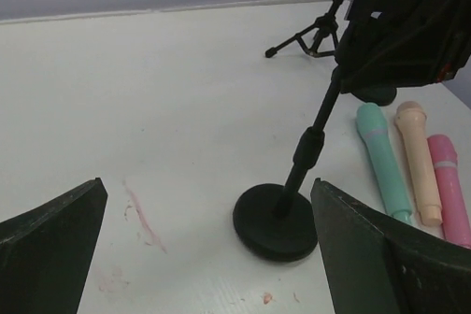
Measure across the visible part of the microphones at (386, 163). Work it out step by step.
Physical size: about 3.5 cm
Endpoints: (373, 168), (396, 160)
Size in the image = sqrt((396 - 373)^2 + (168 - 160)^2) = 24 px
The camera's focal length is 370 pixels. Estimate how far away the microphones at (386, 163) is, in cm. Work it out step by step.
Depth = focal length * physical size / size in the image = 370 * 3.5 / 24 = 54.0 cm
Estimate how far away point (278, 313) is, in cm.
39.6
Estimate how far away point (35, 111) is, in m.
0.490
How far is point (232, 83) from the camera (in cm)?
62.3
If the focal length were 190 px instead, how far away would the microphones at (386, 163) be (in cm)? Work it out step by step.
Depth = focal length * physical size / size in the image = 190 * 3.5 / 24 = 27.7 cm
